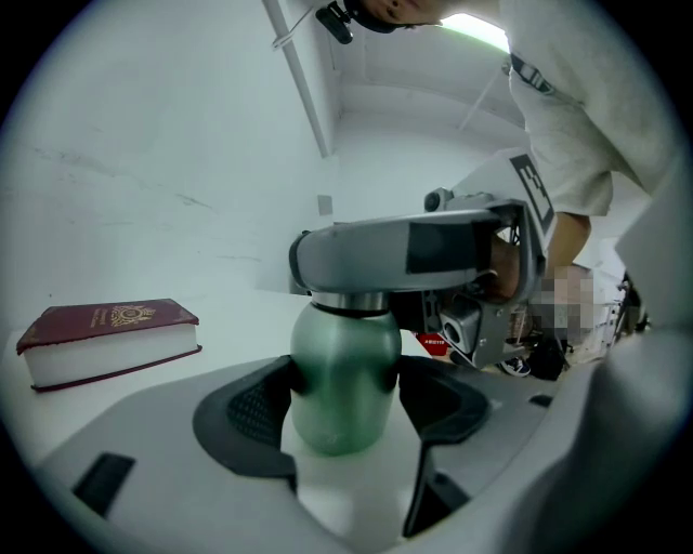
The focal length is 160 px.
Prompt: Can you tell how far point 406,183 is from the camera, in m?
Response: Estimated at 1.728 m.

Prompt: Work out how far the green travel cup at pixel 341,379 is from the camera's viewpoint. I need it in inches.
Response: 2.7 in.

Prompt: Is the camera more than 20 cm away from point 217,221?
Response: Yes.

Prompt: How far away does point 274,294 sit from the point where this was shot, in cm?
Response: The camera is 63.6 cm from point 274,294.

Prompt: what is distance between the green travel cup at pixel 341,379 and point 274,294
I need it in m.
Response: They're about 0.638 m apart.

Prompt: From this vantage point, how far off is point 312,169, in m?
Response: It's about 1.340 m away.

